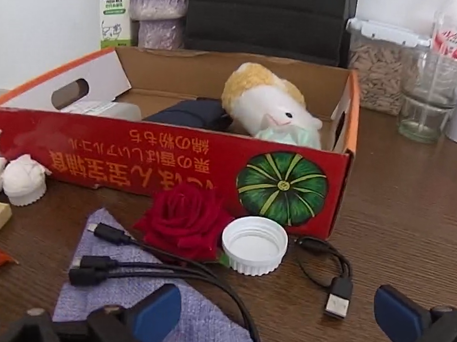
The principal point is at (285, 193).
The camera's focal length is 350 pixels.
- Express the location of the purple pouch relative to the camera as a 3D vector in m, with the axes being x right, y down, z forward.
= -0.035, 0.057, 0.150
